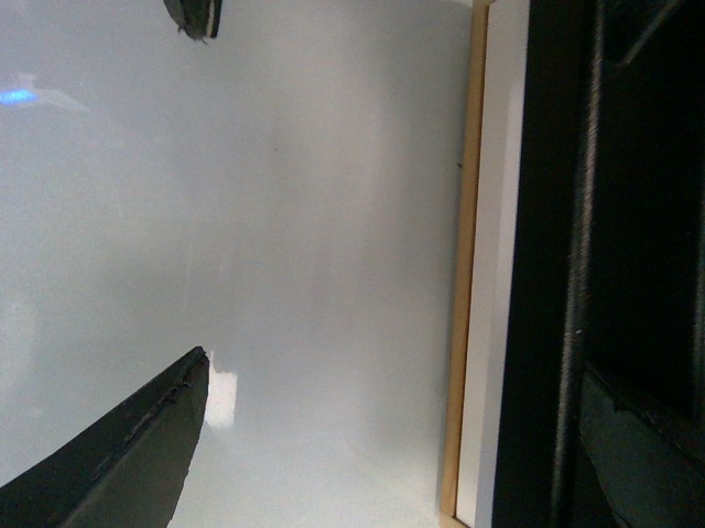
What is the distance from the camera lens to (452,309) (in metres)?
0.29

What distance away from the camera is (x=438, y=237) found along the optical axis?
27.9 centimetres

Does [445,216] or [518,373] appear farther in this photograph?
[445,216]

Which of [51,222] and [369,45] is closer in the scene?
[51,222]

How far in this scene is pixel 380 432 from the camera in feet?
0.85

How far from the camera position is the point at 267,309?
0.723 feet

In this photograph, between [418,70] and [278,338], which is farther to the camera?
[418,70]

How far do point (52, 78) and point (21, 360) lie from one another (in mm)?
110

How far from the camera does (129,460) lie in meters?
0.07

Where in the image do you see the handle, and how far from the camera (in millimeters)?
(577, 275), 87 millimeters

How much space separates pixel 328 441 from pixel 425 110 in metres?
0.20

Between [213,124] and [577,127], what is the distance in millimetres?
164

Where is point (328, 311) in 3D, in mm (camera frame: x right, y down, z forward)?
(-13, 23, 239)

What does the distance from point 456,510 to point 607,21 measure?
271mm

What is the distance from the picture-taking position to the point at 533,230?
94mm

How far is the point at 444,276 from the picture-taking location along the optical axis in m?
0.28

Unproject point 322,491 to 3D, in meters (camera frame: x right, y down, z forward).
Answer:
(-0.017, 0.122, 0.240)

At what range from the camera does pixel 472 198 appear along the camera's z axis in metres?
0.27
